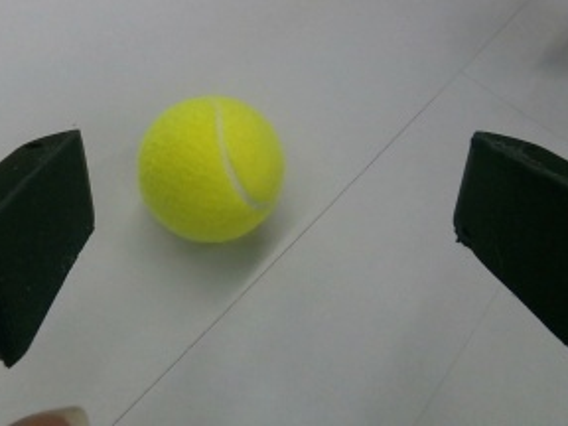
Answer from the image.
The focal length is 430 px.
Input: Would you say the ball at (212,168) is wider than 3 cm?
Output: Yes.
